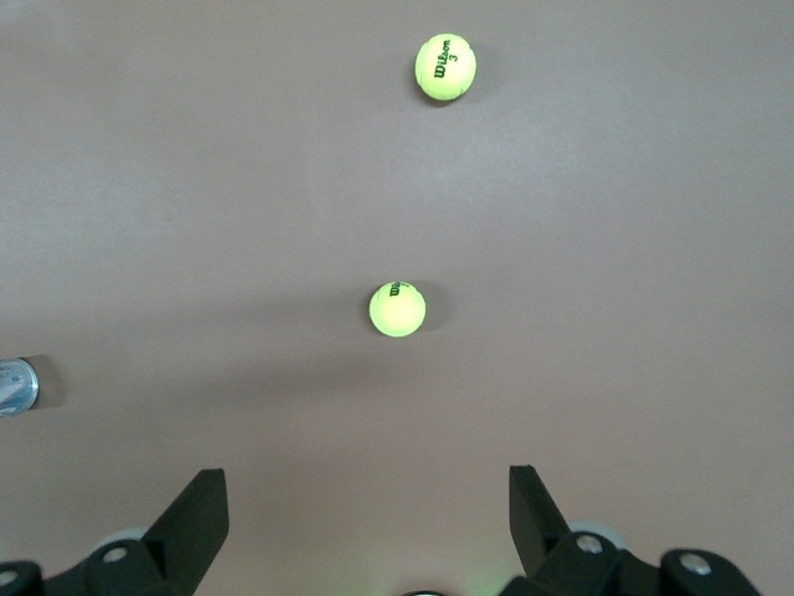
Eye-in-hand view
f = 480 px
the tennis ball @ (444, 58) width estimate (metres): 0.066
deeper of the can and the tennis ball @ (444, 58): can
